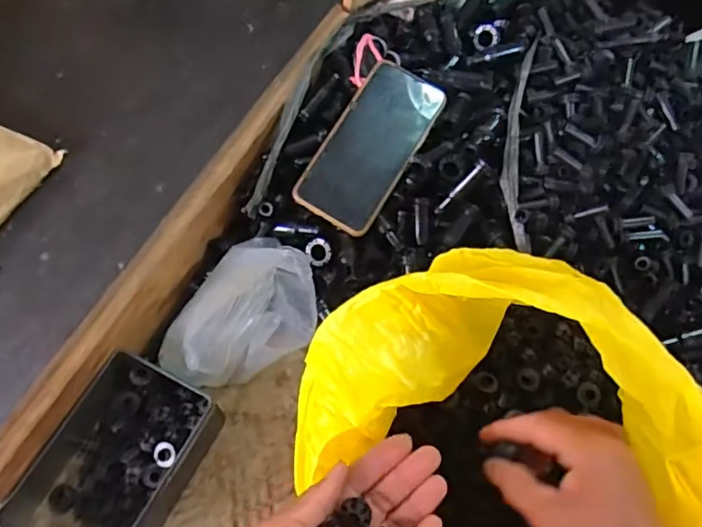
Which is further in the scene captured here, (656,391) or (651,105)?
(651,105)

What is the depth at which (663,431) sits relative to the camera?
0.332 meters

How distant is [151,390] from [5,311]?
110.3 cm

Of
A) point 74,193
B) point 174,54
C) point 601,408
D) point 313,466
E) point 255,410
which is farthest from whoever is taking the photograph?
point 174,54

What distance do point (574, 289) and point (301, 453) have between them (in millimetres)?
200

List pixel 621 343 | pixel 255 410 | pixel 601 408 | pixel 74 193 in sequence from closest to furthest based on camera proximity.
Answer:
pixel 621 343 → pixel 601 408 → pixel 255 410 → pixel 74 193

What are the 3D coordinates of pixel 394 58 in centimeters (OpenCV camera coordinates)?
(4.4, -20.9, 58.1)

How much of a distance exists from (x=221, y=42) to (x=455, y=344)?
1697 millimetres

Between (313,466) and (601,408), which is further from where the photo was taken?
(601,408)

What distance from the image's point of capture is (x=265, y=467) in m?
0.480

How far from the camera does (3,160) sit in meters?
1.413

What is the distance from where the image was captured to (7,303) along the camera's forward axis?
1366mm

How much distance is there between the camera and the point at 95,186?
156.0cm

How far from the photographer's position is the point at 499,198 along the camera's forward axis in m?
0.533

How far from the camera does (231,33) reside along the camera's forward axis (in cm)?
183.6

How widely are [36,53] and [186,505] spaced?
6.012 ft

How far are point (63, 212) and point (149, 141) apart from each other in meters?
0.308

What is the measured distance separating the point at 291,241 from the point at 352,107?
0.143m

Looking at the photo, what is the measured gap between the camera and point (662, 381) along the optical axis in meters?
0.312

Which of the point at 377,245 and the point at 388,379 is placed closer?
the point at 388,379

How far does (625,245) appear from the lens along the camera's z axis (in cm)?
52.1

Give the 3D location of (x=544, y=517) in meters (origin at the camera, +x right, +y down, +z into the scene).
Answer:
(0.109, 0.144, 0.322)

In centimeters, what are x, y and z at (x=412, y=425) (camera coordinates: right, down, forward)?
(4.7, 12.4, 43.8)
